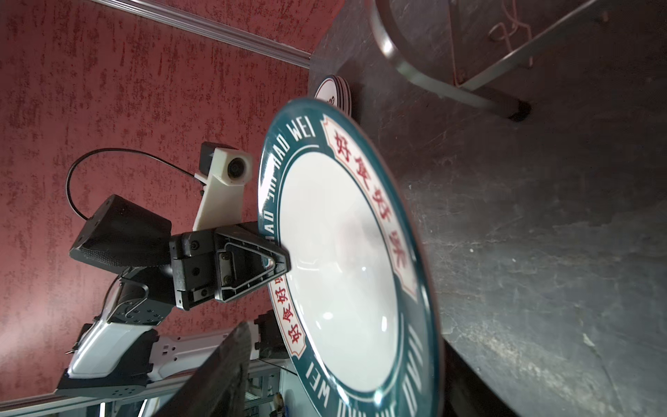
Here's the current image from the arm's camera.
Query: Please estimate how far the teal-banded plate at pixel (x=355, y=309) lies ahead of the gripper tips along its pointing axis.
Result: 0.037 m
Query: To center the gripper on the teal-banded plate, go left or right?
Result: right
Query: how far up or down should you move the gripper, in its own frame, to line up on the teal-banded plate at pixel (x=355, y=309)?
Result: down: 0.027 m
